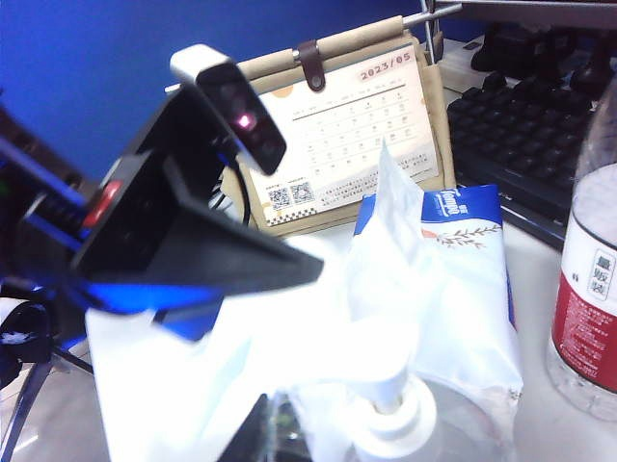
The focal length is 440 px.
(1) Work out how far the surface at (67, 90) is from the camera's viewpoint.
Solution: About 48.7 centimeters
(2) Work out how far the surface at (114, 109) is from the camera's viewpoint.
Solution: About 51.7 centimeters
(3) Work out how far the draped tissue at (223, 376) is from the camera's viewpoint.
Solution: About 32.2 centimeters
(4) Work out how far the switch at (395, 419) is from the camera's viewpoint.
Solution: About 13.3 centimeters
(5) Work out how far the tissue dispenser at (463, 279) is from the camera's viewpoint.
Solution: About 25.0 centimeters
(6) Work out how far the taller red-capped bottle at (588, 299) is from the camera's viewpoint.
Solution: About 19.1 centimeters
